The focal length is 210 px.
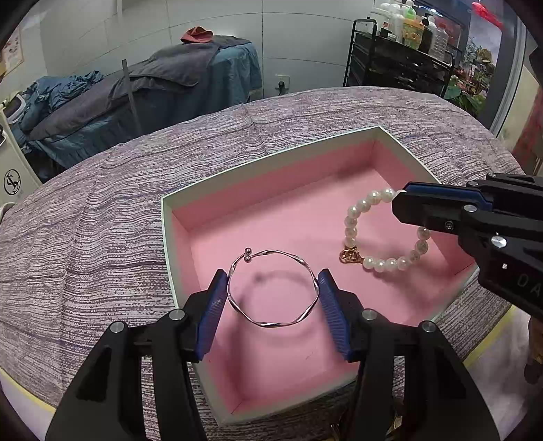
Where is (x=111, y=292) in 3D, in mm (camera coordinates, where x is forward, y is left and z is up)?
(137, 137, -62)

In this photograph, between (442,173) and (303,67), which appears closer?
(442,173)

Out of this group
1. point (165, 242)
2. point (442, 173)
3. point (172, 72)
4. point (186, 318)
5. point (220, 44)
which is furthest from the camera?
point (220, 44)

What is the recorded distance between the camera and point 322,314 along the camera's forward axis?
0.135 m

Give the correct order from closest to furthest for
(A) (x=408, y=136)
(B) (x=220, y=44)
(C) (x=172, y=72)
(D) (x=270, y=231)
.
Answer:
1. (D) (x=270, y=231)
2. (A) (x=408, y=136)
3. (C) (x=172, y=72)
4. (B) (x=220, y=44)

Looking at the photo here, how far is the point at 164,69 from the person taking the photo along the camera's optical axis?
0.484 meters

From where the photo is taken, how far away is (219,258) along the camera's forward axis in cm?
16.2

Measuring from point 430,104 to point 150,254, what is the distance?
0.526 meters

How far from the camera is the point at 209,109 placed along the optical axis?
671 millimetres

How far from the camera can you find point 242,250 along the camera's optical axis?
166mm

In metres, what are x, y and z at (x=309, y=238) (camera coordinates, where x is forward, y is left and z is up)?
(0.168, -0.031, -0.014)

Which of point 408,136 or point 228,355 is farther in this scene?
point 408,136

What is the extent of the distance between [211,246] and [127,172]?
173mm

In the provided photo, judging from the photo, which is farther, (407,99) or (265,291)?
(407,99)

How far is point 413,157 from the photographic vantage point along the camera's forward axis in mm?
142

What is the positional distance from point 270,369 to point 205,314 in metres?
0.075

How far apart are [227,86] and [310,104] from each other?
20.06 inches

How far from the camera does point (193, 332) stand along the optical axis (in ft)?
0.223

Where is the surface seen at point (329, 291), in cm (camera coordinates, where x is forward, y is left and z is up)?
(9.8, -2.9, -3.5)

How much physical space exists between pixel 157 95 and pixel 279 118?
0.537m

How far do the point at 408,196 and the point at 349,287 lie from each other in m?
0.078

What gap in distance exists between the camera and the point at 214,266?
159mm

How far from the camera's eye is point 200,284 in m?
0.151
